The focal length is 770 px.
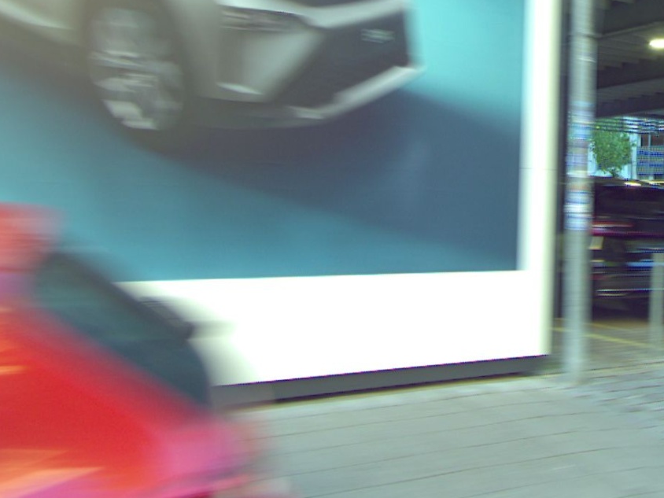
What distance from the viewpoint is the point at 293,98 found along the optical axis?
5107 millimetres

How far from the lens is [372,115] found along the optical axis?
530 cm

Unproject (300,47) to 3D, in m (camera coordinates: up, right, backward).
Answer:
(1.27, -0.20, -5.09)

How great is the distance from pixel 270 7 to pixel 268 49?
0.25 metres

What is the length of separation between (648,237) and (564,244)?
9.43 feet

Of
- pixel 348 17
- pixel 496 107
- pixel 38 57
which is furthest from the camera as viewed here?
pixel 496 107

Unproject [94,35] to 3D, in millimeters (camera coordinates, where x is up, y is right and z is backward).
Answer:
(1186, -1340, -4630)

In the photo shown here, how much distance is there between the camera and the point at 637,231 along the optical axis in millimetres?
8096

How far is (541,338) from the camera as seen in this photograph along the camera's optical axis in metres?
6.39

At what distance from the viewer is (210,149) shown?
4.91m

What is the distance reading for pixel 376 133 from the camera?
5331 millimetres

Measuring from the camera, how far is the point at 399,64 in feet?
17.6

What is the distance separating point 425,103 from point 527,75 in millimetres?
876

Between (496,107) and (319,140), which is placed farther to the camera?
(496,107)

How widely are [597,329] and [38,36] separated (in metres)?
5.84

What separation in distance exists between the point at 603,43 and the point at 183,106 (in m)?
18.3

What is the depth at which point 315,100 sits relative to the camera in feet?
16.8

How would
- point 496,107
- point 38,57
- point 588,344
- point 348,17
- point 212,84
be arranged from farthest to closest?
point 588,344 → point 496,107 → point 348,17 → point 212,84 → point 38,57

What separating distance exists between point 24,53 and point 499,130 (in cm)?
318

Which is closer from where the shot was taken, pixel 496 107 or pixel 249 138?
pixel 249 138

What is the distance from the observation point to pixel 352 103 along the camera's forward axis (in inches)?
208

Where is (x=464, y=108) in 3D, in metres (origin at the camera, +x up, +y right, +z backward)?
(1.00, 0.98, -5.58)

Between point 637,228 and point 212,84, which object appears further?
point 637,228
